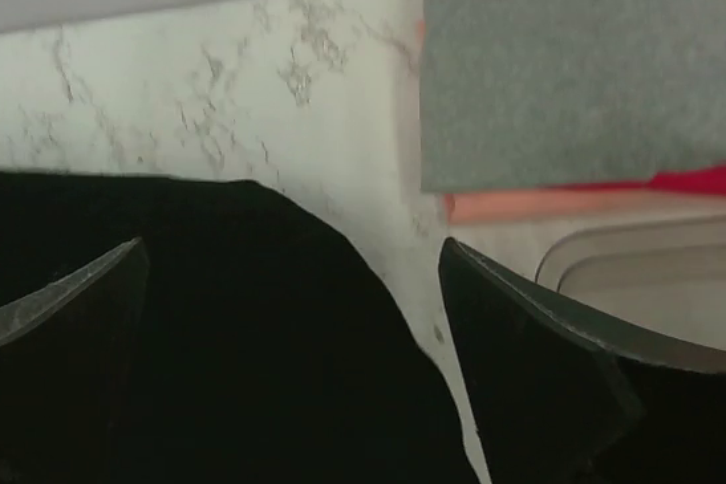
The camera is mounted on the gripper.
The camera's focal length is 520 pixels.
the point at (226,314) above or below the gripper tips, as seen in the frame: below
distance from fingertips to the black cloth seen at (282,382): 8.8 inches
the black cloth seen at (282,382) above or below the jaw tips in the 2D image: below
